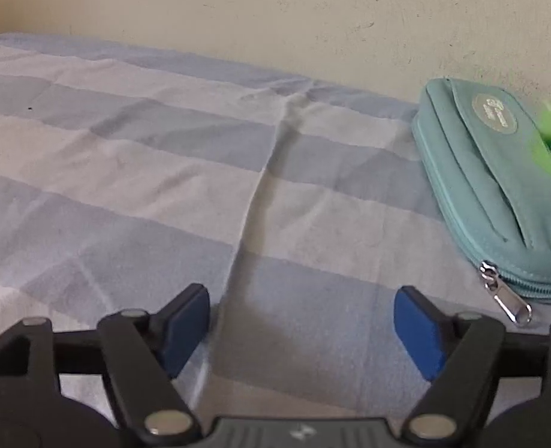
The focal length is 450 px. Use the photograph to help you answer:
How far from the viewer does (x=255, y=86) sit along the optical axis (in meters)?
0.347

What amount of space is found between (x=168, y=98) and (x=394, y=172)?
0.545 feet

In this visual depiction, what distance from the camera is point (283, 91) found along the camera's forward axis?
0.342m

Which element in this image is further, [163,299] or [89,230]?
[89,230]

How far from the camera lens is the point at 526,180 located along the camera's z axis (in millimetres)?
215

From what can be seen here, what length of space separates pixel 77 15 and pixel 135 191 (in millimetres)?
300

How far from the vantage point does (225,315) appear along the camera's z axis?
16.6 cm

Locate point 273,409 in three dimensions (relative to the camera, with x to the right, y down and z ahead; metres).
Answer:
(-0.001, 0.061, 0.137)

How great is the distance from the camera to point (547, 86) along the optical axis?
333mm

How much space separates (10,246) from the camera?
0.176 metres

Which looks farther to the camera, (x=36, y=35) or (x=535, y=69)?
(x=36, y=35)

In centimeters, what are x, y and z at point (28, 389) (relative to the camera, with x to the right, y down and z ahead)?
(-4.3, 2.9, 6.5)

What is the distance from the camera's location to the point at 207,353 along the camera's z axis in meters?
0.151

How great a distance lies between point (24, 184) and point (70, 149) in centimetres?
3.9

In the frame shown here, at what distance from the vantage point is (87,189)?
0.703 feet

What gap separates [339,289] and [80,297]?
10.5 centimetres

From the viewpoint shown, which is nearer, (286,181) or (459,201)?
(459,201)
